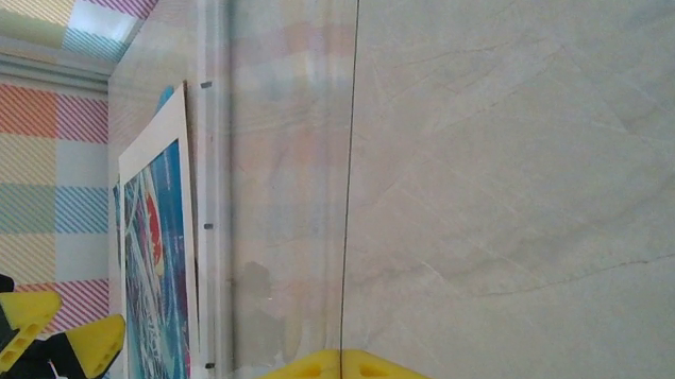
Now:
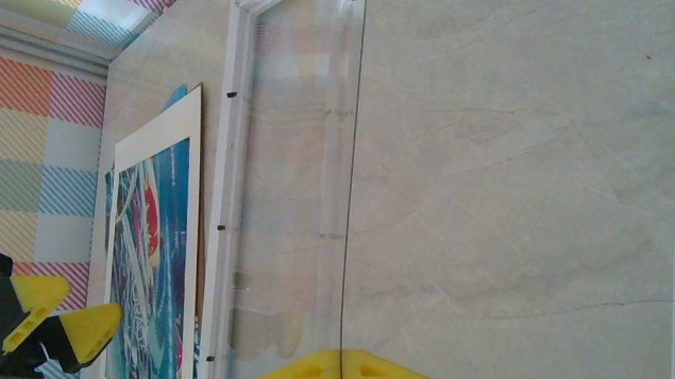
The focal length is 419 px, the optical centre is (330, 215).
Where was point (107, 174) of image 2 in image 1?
[115, 188]
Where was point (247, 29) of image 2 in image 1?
[216, 14]
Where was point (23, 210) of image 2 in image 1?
[41, 232]
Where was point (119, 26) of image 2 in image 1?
[111, 38]
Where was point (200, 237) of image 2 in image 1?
[195, 239]
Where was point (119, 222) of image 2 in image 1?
[128, 234]
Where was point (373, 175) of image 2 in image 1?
[351, 148]
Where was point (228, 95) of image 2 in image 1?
[202, 85]
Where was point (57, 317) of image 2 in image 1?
[64, 334]
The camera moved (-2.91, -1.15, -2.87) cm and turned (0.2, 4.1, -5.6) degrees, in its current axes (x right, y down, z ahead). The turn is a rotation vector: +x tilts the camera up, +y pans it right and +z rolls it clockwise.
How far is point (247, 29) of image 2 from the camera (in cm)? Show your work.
In image 1: (216, 14)
Lens distortion: small
Corrected for the turn = (216, 14) rotated by (-0.2, -4.1, 5.6) degrees = (204, 0)
Disparity in x = 204 − 247 = -43 px
Pixels from centre = 204 − 330 = -126 px
Depth = (focal length × move right − pixels from centre × move ahead) / disparity = (419 × (-2.91) − (-126) × (-2.87)) / (-43) = (-1219.29 − 361.62) / (-43) = -1580.91 / (-43) = 36.8 cm
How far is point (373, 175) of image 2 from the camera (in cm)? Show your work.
In image 1: (351, 148)
Lens distortion: small
Corrected for the turn = (351, 148) rotated by (-0.2, -4.1, 5.6) degrees = (327, 151)
Disparity in x = 327 − 373 = -46 px
Pixels from centre = 327 − 330 = -3 px
Depth = (focal length × move right − pixels from centre × move ahead) / disparity = (419 × (-2.91) − (-3) × (-2.87)) / (-46) = (-1219.29 − 8.61) / (-46) = -1227.9 / (-46) = 26.7 cm
